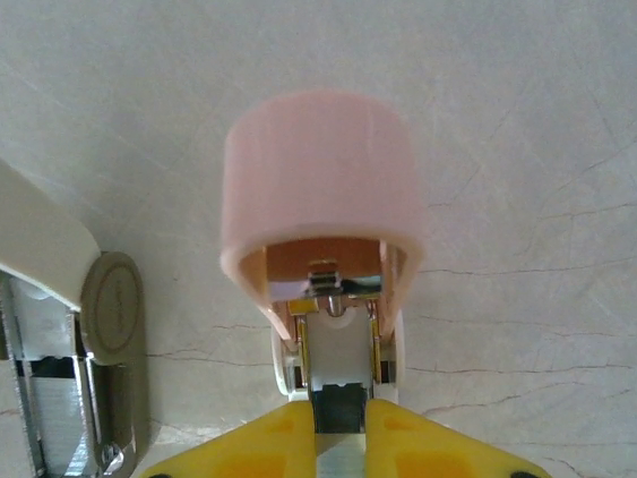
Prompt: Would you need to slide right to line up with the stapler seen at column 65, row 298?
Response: no

